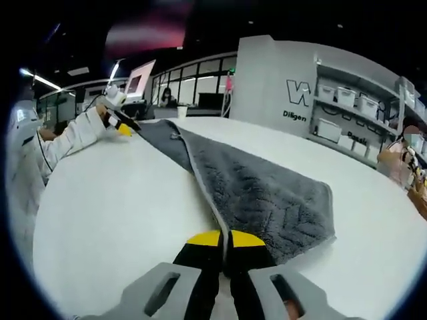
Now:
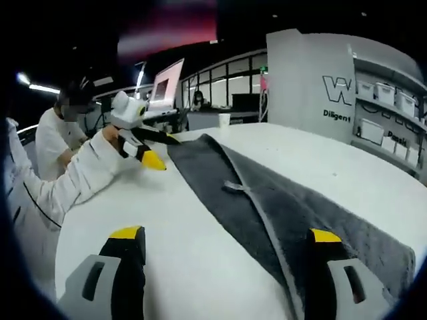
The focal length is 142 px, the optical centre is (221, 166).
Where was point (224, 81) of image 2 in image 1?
[193, 79]
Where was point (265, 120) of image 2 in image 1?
[226, 117]
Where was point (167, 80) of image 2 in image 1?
[140, 76]
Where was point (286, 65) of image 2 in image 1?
[253, 68]
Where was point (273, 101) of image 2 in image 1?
[236, 101]
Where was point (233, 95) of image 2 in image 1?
[200, 94]
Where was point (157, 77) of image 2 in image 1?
[132, 72]
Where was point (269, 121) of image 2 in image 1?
[230, 119]
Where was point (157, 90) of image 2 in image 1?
[130, 84]
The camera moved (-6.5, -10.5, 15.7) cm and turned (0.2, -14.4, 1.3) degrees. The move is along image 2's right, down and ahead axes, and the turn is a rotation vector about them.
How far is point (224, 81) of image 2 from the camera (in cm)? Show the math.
Match in image 1: (193, 79)
Lens distortion: too large to triangulate
Estimated depth ≈ 418.1 cm
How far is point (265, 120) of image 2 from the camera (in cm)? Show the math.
Match in image 1: (226, 117)
Lens distortion: small
Corrected for the turn = (226, 117) rotated by (-0.2, 14.4, -1.3) degrees = (262, 115)
Disparity in y = 115 − 120 = -5 px, too small to triangulate
Estimated depth ≈ 271.1 cm
